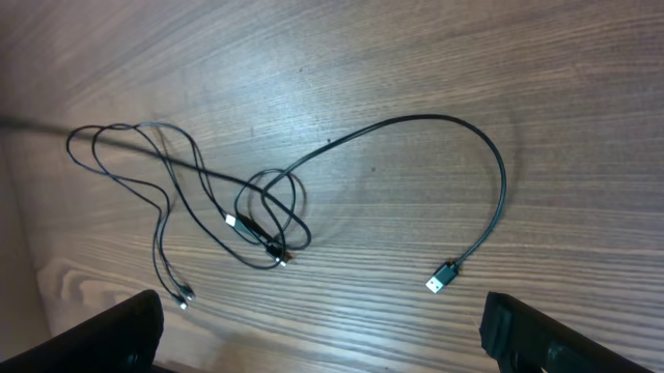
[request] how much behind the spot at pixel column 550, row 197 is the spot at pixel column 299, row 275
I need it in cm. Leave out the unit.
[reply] 13.2
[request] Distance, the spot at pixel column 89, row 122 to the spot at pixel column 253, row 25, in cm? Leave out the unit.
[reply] 37.6
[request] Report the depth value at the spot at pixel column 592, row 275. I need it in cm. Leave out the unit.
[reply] 24.7
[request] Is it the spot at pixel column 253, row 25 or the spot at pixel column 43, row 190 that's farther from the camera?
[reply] spot at pixel column 43, row 190
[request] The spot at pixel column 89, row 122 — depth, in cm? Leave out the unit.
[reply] 55.2
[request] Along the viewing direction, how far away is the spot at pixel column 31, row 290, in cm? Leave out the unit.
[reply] 76.3
